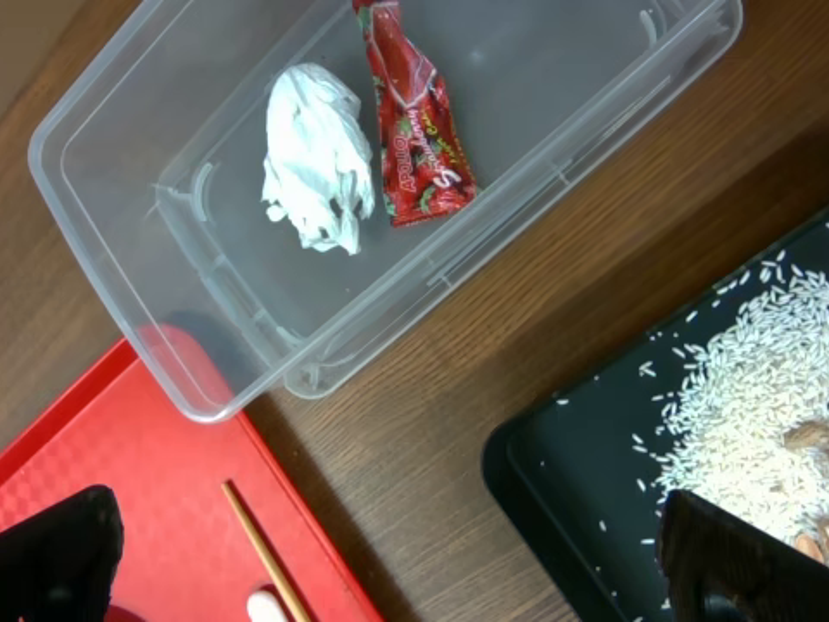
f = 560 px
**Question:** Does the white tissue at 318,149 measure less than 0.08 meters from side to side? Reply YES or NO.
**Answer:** YES.

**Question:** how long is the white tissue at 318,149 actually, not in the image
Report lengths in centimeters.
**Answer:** 10.0

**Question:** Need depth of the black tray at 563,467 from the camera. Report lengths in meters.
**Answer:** 0.306

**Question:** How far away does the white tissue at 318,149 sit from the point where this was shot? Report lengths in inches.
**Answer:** 12.4

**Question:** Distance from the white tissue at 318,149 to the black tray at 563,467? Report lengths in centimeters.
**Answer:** 22.3

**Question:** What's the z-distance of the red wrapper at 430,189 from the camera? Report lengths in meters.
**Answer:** 0.303

